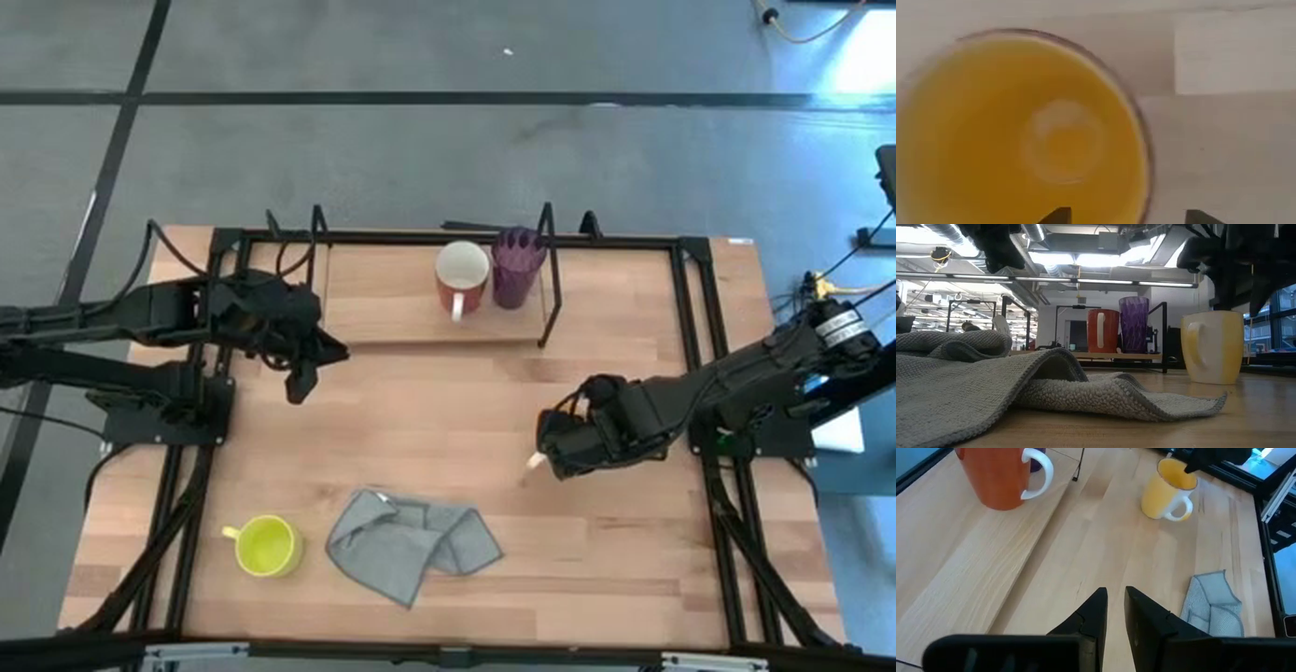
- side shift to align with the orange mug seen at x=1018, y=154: left by 5 cm
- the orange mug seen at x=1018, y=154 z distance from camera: 19 cm
